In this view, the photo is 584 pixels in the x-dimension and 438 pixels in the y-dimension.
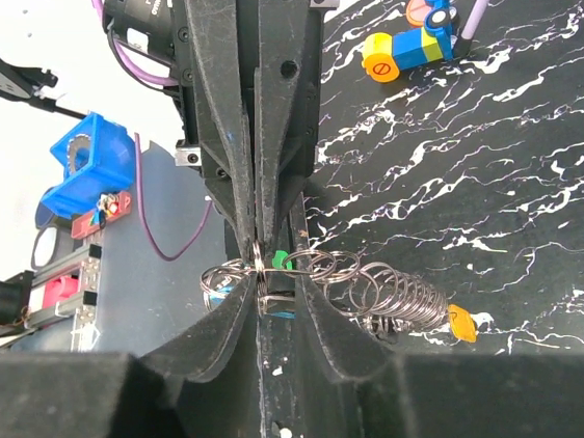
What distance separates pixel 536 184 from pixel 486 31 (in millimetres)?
221

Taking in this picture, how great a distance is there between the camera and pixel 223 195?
20.4 cm

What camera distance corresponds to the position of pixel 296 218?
1.994ft

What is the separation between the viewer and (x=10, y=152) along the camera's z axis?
2.256 m

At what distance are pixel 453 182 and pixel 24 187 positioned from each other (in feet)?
8.231

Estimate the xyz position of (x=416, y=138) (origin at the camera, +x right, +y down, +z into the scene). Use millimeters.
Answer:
(160, -104, 533)

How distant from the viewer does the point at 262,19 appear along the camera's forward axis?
0.562 ft

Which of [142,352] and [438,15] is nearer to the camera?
[438,15]

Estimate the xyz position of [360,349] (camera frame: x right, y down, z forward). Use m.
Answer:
(0.013, 0.026, 0.080)

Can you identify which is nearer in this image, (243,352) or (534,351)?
(243,352)

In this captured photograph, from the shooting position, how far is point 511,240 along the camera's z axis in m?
0.429

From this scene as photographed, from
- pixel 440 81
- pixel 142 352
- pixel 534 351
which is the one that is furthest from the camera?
pixel 142 352

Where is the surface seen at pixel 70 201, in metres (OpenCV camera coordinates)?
(-0.517, -0.040, 0.931)

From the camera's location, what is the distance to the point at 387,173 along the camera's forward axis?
54.2 cm

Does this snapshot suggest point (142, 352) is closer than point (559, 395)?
No

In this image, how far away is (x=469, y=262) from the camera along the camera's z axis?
0.447m

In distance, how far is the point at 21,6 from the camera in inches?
13.03

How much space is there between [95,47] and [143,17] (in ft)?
0.425

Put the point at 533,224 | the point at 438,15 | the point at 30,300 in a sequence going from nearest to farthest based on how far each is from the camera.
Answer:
1. the point at 533,224
2. the point at 438,15
3. the point at 30,300

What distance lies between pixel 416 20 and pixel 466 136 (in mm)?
170

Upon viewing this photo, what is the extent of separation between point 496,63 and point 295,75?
16.88 inches

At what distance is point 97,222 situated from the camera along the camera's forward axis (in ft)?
3.003

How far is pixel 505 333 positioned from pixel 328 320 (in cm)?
37.8
